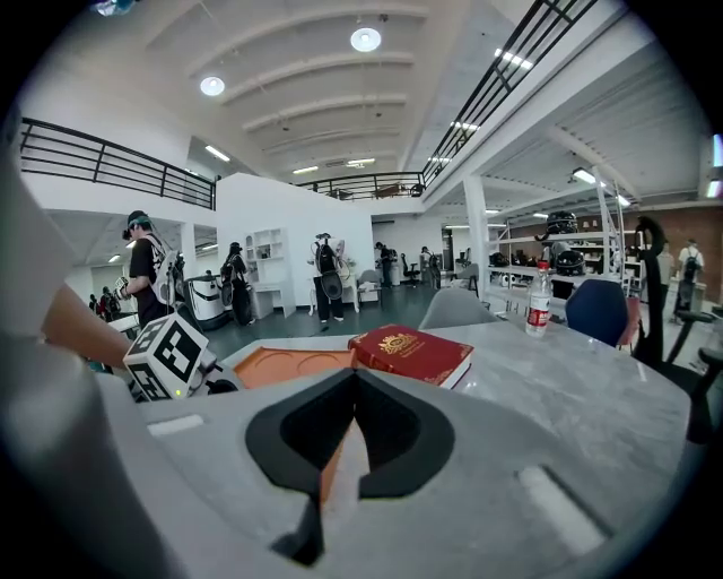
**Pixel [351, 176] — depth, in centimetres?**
The distance between the camera and pixel [351, 176] comes out to 479 cm.

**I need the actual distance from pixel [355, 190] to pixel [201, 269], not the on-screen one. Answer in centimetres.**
Measured point to point, pixel [355, 190] and pixel [201, 269] are 637 cm apart.

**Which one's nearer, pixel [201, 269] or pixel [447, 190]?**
From the camera's viewpoint, the closer of pixel [201, 269] and pixel [447, 190] is pixel [447, 190].

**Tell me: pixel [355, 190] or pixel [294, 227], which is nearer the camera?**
From the camera's viewpoint, the closer of pixel [355, 190] and pixel [294, 227] is pixel [294, 227].

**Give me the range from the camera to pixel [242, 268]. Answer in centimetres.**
The camera is separated from pixel [242, 268] by 278 cm.

